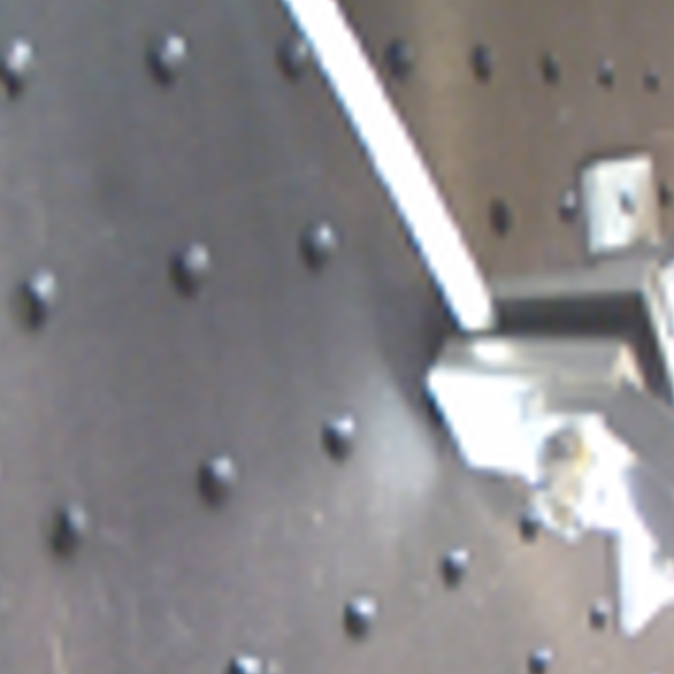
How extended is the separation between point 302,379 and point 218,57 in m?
0.04

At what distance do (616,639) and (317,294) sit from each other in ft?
0.37

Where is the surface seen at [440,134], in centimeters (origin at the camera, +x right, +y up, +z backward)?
(2.1, 3.0, -15.6)

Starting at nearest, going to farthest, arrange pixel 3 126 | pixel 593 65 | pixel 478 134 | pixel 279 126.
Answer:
1. pixel 3 126
2. pixel 279 126
3. pixel 478 134
4. pixel 593 65

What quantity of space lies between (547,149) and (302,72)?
0.07 meters

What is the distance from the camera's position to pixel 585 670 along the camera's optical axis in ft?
0.60

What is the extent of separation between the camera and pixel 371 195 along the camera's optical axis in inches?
5.69

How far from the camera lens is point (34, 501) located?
4.11 inches

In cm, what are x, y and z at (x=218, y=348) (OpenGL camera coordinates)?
(-1.8, -0.1, -12.4)

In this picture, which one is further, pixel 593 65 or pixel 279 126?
pixel 593 65

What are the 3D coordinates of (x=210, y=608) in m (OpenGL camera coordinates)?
(-0.020, -0.032, -0.121)

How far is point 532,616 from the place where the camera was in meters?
0.17

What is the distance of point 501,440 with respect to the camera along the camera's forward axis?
0.14 metres

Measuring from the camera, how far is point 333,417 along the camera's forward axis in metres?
0.14

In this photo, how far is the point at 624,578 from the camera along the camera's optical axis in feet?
0.63

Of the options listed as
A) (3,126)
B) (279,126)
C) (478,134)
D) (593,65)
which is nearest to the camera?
(3,126)

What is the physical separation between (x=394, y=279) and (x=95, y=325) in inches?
2.28

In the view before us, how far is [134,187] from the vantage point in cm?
11.6

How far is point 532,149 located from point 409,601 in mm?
80

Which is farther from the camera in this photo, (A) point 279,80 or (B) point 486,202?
(B) point 486,202

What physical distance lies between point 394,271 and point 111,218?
0.06 metres

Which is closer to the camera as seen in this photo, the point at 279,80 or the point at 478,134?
the point at 279,80

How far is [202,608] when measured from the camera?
12.0 centimetres
